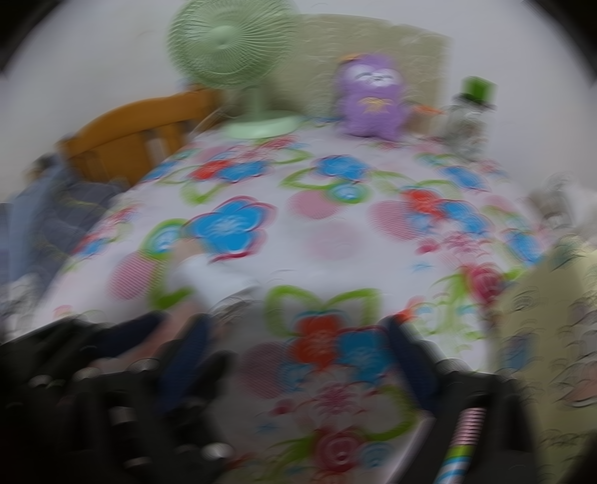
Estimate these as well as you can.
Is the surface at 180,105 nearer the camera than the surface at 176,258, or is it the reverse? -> surface at 176,258
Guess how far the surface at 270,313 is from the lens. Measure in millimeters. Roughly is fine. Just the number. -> 155
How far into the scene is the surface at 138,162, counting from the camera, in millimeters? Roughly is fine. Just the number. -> 642
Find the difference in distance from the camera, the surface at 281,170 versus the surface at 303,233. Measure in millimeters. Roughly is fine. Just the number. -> 88
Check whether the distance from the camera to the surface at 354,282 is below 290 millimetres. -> yes
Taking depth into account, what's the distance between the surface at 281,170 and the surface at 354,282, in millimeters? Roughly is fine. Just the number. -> 196
